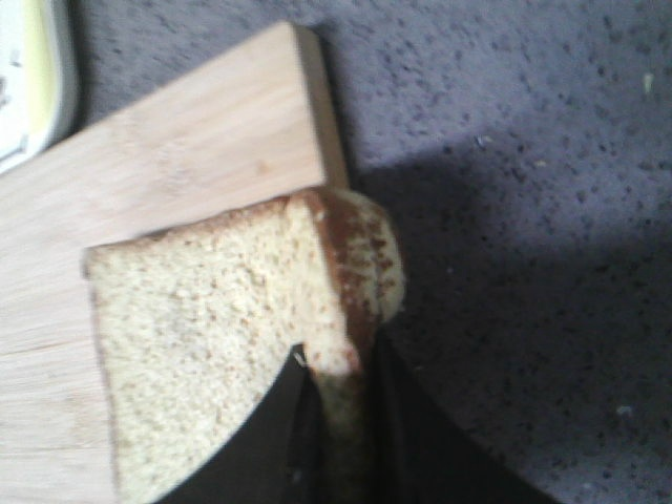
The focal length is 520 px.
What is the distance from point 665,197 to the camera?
131 mm

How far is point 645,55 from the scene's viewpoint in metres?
0.133

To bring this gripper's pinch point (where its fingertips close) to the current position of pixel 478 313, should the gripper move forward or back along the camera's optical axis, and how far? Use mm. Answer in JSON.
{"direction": "forward", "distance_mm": 37}

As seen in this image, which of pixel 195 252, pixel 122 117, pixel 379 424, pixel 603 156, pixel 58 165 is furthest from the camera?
pixel 58 165

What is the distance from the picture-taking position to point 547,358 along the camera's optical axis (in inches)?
5.68

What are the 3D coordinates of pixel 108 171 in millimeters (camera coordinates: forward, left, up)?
(212, 91, 28)

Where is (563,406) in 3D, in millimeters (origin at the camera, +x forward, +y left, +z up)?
(142, -63, -46)

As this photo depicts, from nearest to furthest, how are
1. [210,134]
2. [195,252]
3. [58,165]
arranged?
1. [195,252]
2. [210,134]
3. [58,165]

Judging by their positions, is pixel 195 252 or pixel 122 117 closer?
pixel 195 252

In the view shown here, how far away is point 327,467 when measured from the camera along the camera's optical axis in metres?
0.094

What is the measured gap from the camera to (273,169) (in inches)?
6.72

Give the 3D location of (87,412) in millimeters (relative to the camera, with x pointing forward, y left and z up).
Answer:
(218, 102, -72)

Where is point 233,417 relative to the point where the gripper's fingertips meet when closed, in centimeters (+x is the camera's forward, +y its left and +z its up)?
(3.8, 3.2, -2.1)

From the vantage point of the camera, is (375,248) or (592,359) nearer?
(375,248)

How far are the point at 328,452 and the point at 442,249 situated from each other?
0.269 ft

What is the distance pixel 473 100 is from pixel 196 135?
97mm

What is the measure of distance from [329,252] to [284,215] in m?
0.016

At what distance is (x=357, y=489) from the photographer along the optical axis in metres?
0.092

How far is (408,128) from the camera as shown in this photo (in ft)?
0.541

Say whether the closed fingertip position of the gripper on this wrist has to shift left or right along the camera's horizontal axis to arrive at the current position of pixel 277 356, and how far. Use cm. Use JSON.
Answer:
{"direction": "left", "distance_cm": 1.8}

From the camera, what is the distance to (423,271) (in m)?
0.162

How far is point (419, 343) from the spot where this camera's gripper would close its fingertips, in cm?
5.2

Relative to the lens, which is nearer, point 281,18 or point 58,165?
point 281,18

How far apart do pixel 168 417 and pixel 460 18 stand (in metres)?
0.154

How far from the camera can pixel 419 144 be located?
0.163 metres

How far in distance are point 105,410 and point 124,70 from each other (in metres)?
0.145

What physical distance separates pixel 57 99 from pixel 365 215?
0.612ft
